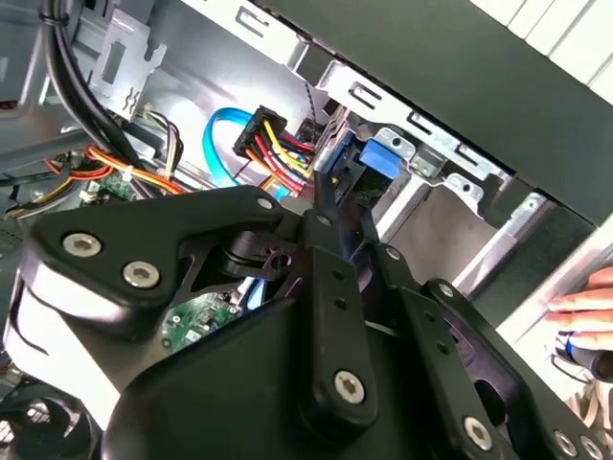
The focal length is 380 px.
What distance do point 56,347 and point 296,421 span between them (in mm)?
47

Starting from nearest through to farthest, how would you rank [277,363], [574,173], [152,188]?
[277,363] → [574,173] → [152,188]

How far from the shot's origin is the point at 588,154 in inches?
5.35

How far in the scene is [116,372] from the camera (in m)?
0.064

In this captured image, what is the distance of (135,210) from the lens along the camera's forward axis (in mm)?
84

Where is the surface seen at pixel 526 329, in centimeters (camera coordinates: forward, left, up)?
(36.6, -21.5, -9.9)

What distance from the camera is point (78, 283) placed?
64 mm

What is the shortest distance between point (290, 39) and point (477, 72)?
65 millimetres

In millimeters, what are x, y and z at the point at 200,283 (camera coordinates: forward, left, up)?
(107, 30, -16)

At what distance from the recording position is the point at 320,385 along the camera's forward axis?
6.2cm

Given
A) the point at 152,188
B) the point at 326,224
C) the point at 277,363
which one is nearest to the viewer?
the point at 277,363

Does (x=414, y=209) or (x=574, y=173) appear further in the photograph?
(x=414, y=209)

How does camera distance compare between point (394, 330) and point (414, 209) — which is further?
point (414, 209)

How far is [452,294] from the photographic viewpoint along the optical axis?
11.8 centimetres

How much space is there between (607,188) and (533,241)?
0.032 metres

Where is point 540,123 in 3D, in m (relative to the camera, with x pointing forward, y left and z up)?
(0.133, -0.083, 0.037)

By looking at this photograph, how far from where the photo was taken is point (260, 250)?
110 mm

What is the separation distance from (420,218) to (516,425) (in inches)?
8.76

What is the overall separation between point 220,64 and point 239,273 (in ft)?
0.774

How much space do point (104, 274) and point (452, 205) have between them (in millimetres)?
229

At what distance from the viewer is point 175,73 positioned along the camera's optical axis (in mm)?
300

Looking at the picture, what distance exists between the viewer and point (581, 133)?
13.4 centimetres
